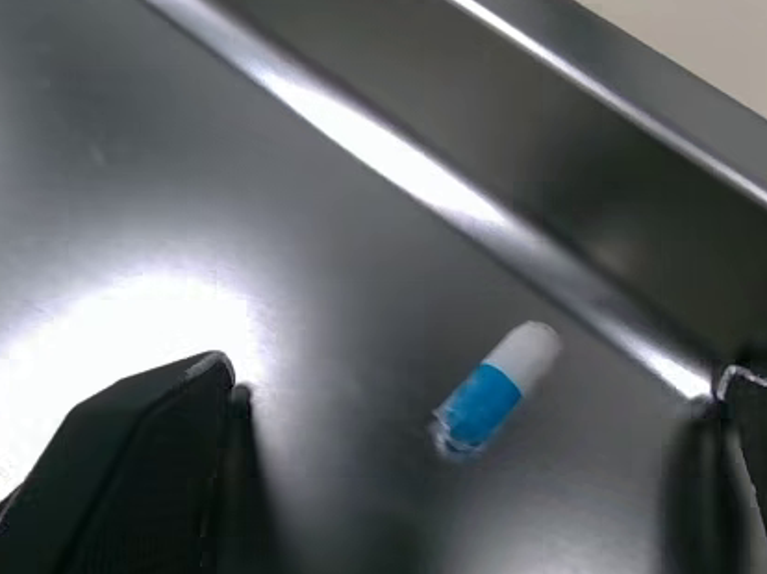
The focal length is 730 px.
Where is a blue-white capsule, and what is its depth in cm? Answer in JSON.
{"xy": [475, 411], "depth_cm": 10.5}
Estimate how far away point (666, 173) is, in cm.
9.4
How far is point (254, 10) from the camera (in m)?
0.130
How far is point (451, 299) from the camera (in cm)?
11.6
